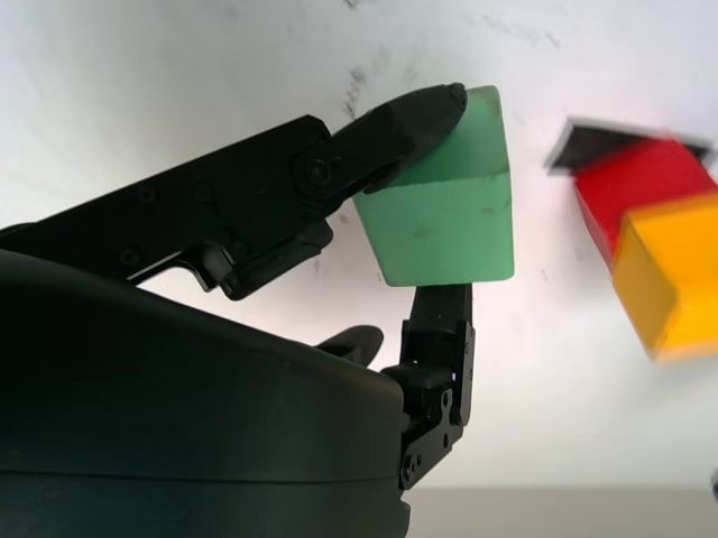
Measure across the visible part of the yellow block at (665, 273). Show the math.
Physical size ≈ 6.7 cm
Opposite edges: (665, 204), (665, 360)
Apparent size = 360 - 204 = 156 px
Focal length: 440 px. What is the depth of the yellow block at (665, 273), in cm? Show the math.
Distance = focal length · physical size / apparent size = 440 · 6.7 / 156 = 18.9 cm
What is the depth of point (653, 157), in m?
0.210
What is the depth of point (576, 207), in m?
0.257
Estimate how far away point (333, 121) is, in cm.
20.7
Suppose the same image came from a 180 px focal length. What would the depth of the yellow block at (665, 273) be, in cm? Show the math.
Distance = focal length · physical size / apparent size = 180 · 6.7 / 156 = 7.7 cm
